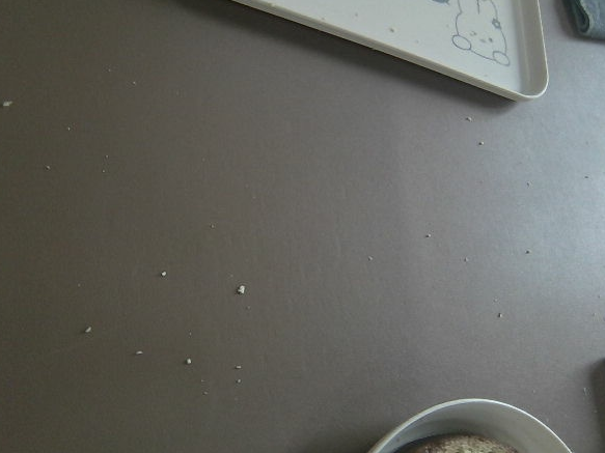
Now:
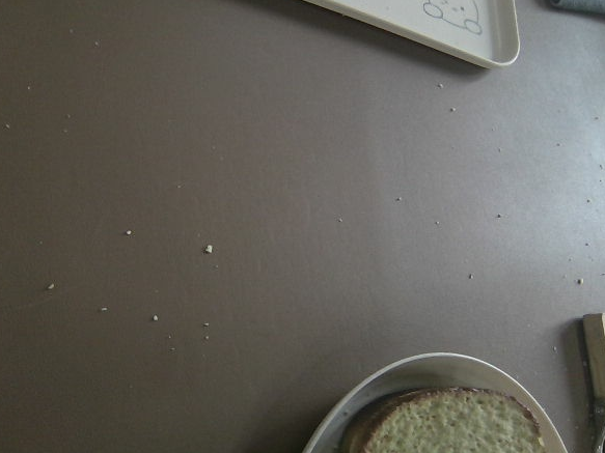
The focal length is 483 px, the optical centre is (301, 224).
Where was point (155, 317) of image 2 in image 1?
[188, 360]
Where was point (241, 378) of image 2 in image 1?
[272, 423]
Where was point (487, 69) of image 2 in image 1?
[515, 102]
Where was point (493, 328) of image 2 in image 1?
[522, 368]
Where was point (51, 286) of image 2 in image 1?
[88, 329]
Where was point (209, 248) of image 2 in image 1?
[241, 288]
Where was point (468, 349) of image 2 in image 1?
[498, 391]
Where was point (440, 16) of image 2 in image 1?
[469, 48]
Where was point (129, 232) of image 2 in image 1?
[164, 273]
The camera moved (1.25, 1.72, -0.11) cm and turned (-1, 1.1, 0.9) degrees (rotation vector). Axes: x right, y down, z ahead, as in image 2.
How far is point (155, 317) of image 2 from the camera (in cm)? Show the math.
Same point in image 1: (188, 360)
Lens distortion: small
With the camera's turn undone = (188, 360) rotated by (1, -1.1, -0.9) degrees = (181, 353)
Disparity in y = 353 − 317 = 36 px
Pixels from centre = 353 − 224 = 129 px
Depth = (focal length × move down − pixels from centre × move ahead) ÷ disparity = (483 × 1.72 − 129 × (-0.11)) ÷ 36 = (830.76 − (-14.19)) ÷ 36 = 844.95 ÷ 36 = 23.5 cm
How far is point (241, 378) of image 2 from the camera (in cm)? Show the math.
Same point in image 1: (272, 423)
Lens distortion: small
With the camera's turn undone = (272, 423) rotated by (1, -1.1, -0.9) degrees = (266, 414)
Disparity in y = 414 − 378 = 36 px
Pixels from centre = 414 − 224 = 190 px
Depth = (focal length × move down − pixels from centre × move ahead) ÷ disparity = (483 × 1.72 − 190 × (-0.11)) ÷ 36 = (830.76 − (-20.9)) ÷ 36 = 851.66 ÷ 36 = 23.7 cm
